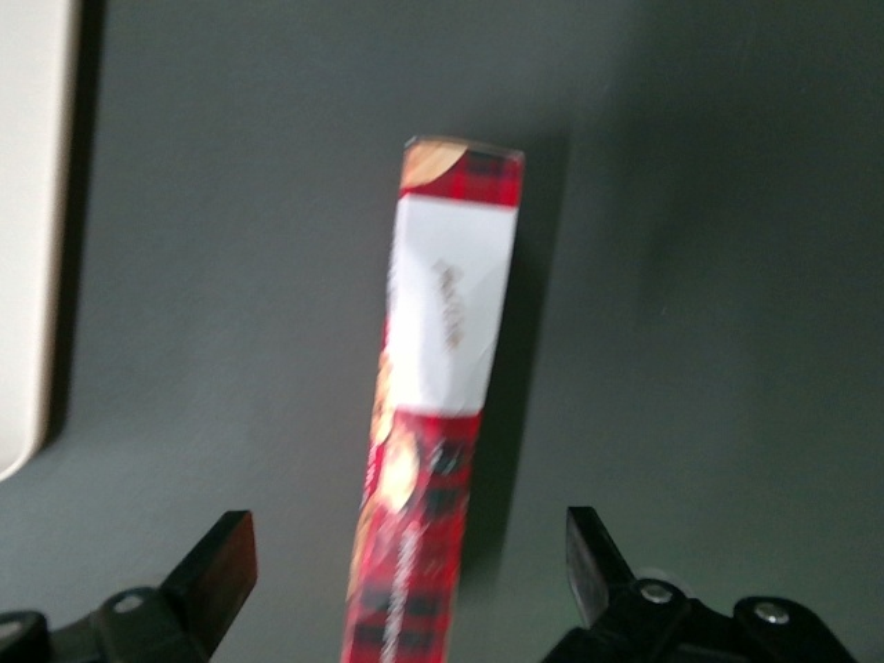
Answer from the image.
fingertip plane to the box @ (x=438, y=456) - 2 in.
